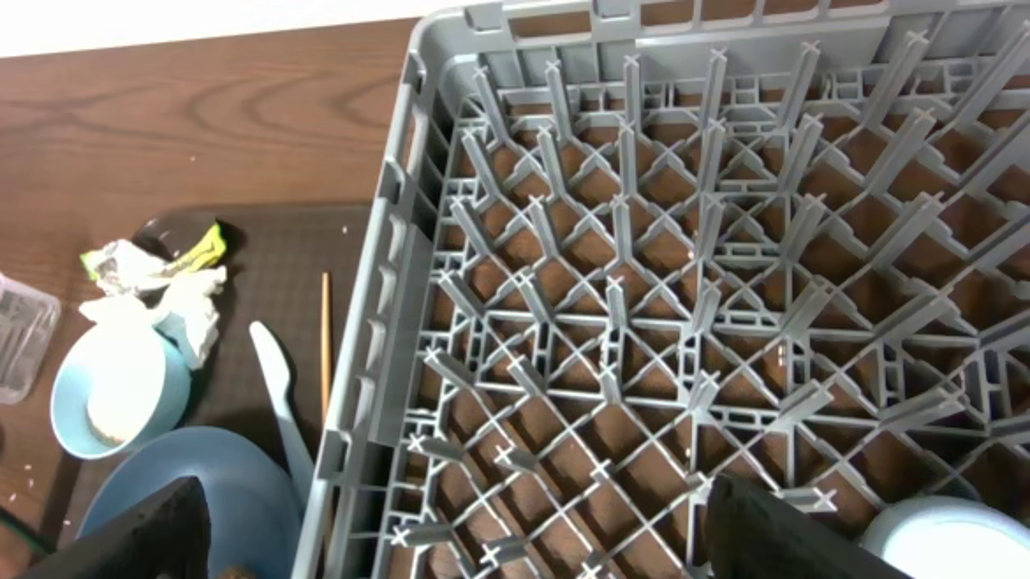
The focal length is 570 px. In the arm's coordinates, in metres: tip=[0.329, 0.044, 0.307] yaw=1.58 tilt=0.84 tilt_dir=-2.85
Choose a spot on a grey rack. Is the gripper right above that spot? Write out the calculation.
Grey rack: at (710, 296)
Where the gripper would land: (602, 530)
Gap right in the image ≈ 0.075 m
Gap up in the image ≈ 0.124 m
Image right, in the arm's axes = (cos(yaw), sin(yaw)) = (cos(1.58), sin(1.58)) = (-0.009, 1.000)
Image up, in the arm's axes = (-sin(yaw), cos(yaw)) = (-1.000, -0.009)
Move = gap right · image right + gap up · image up = 0.075 · (-0.009, 1.000) + 0.124 · (-1.000, -0.009) = (-0.125, 0.074) m
Target = tip + move = (0.329, 0.044) + (-0.125, 0.074) = (0.204, 0.118) m
Distance to move = √((-0.125)² + 0.074²) = 0.145 m
Lined up (within 0.02 m)? 0.145 ≥ 0.02, so no
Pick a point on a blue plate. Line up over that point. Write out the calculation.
Blue plate: at (249, 493)
Where the gripper would land: (602, 530)
Gap right in the image ≈ -0.269 m
Gap up in the image ≈ 0.024 m
Image right, in the arm's axes = (cos(yaw), sin(yaw)) = (cos(1.58), sin(1.58)) = (-0.009, 1.000)
Image up, in the arm's axes = (-sin(yaw), cos(yaw)) = (-1.000, -0.009)
Move = gap right · image right + gap up · image up = -0.269 · (-0.009, 1.000) + 0.024 · (-1.000, -0.009) = (-0.022, -0.269) m
Target = tip + move = (0.329, 0.044) + (-0.022, -0.269) = (0.307, -0.225) m
Distance to move = √((-0.022)² + (-0.269)²) = 0.270 m
Lined up to begin with (within 0.02 m)? 0.270 ≥ 0.02, so no
